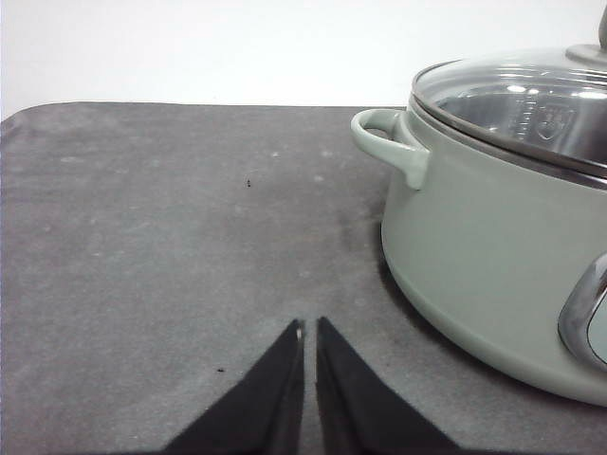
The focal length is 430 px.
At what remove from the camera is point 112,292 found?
31.2 centimetres

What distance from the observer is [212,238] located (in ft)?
1.24

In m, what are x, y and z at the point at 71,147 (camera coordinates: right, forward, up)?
(-0.302, 0.537, 0.099)

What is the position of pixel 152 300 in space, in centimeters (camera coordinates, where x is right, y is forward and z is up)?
(-11.6, 30.7, -5.3)

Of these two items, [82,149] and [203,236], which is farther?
[82,149]

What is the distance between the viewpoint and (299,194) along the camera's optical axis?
1.487 ft

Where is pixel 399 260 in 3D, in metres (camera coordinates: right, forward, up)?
(0.055, 0.283, -0.022)

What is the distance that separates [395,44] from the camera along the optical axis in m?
0.69

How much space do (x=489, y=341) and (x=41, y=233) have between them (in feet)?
1.19

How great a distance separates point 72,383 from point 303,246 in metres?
0.19

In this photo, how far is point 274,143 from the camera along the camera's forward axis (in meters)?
0.58

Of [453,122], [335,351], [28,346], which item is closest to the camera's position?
[335,351]

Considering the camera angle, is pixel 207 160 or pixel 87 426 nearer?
pixel 87 426

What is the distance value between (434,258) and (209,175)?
1.021 ft

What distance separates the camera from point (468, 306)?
0.776 ft

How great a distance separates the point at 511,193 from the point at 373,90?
566mm

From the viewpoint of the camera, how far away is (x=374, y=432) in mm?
75

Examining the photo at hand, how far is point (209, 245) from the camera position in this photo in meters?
0.37

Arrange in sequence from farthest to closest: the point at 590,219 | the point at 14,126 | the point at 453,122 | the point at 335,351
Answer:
the point at 14,126 → the point at 453,122 → the point at 590,219 → the point at 335,351

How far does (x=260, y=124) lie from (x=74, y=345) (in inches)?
17.30

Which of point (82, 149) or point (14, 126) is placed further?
point (14, 126)

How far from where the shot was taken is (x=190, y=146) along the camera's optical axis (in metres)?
0.56

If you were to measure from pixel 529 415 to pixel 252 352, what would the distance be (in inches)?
6.40
